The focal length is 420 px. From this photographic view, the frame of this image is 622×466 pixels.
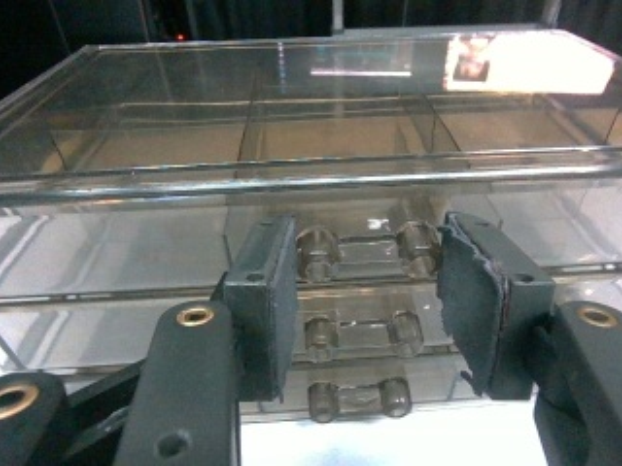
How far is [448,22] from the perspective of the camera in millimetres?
1671

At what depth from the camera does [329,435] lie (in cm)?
15.6

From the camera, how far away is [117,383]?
0.222 ft

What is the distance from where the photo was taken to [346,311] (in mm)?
117

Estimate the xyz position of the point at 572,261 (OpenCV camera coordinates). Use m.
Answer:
(0.069, 0.007, 0.107)

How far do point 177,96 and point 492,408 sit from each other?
0.577ft

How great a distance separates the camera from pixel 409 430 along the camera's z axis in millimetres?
155

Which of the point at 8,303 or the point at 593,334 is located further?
the point at 8,303

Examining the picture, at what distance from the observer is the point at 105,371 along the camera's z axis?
13.0 cm

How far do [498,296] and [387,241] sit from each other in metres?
0.03

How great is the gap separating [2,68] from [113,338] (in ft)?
4.27

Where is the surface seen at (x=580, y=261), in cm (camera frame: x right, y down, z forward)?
(7.3, 0.8, 11.0)

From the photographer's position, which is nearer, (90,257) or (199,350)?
(199,350)

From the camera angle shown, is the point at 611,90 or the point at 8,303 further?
the point at 611,90

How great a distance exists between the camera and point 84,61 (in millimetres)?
188

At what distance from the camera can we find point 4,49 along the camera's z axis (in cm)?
107.9

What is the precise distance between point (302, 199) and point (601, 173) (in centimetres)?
7.3

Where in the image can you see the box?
[113, 166]
